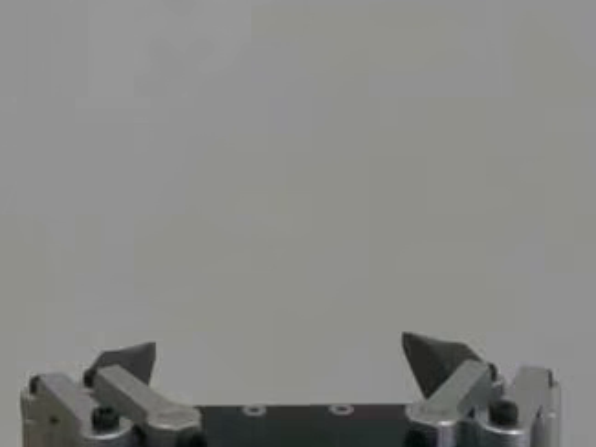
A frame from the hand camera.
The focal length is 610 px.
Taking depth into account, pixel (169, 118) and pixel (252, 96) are 10.9 centimeters apart.
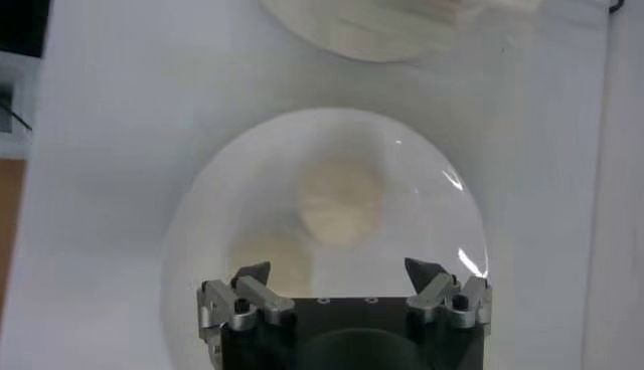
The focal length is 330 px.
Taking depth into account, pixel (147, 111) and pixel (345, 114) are 17.6 centimeters apart.
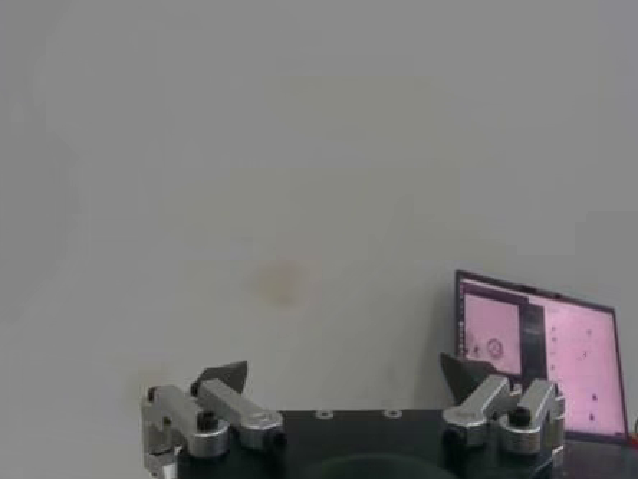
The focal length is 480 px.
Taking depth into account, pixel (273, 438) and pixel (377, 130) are 68.9 centimeters apart.
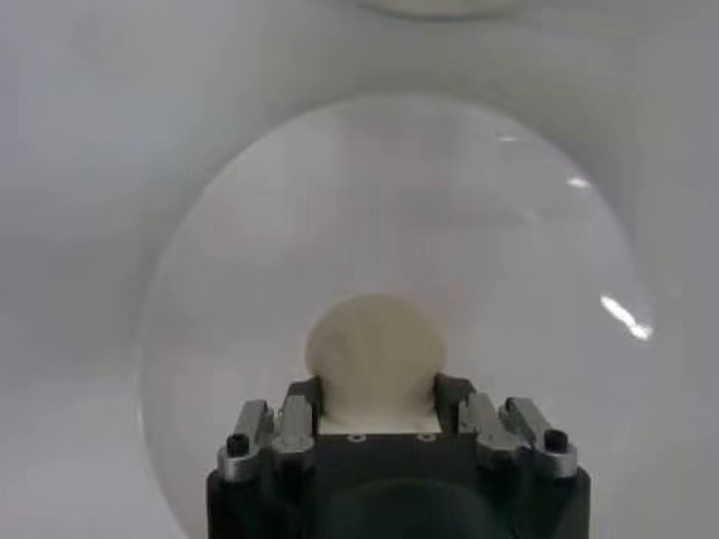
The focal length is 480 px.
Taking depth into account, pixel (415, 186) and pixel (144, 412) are 20.1 centimeters apart.
